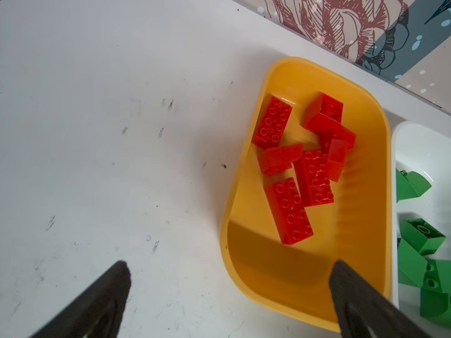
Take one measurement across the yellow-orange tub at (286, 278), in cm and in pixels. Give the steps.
Physical size ≈ 24.6 cm
Edge pixels: (290, 317), (358, 85)
Apparent size = √((358 − 290)² + (317 − 85)²) = 242 px
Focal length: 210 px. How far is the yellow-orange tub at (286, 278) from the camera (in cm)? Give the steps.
Distance = focal length × physical size / apparent size = 210 × 24.6 / 242 = 21.3 cm
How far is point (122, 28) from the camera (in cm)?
28.3
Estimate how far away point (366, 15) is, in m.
0.34
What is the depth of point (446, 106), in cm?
42.1
